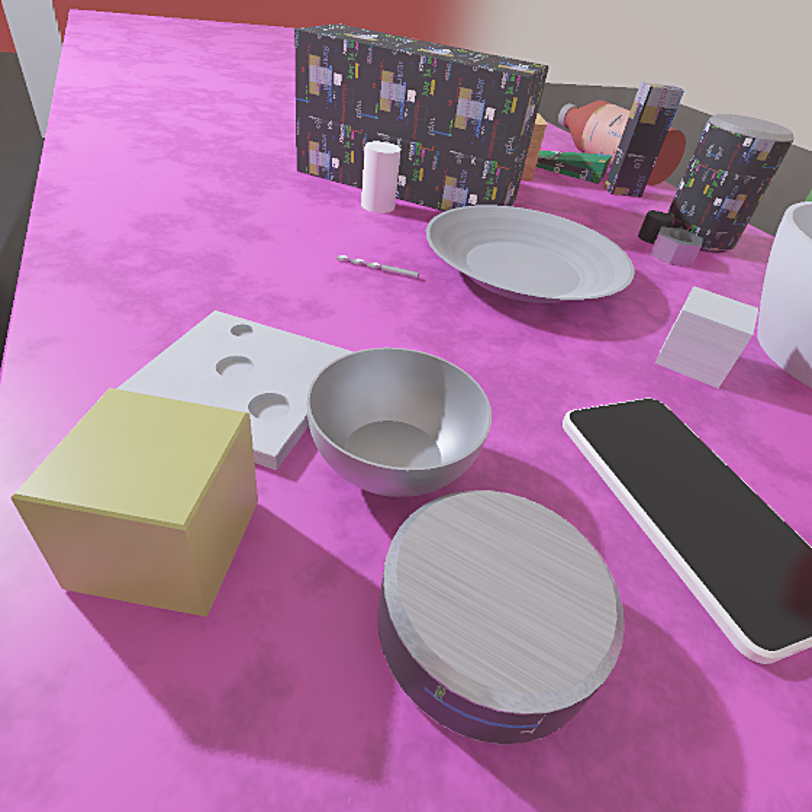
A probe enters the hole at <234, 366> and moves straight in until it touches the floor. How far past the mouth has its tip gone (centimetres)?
0.4 cm.
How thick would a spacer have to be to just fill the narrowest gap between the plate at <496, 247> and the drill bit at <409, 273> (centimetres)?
2.0 cm.
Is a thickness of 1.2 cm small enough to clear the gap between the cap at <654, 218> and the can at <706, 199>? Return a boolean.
False
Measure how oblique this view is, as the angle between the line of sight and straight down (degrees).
49 degrees.
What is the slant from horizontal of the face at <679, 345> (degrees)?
90 degrees.
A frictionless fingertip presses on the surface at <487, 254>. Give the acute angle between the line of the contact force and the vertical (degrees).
0 degrees.
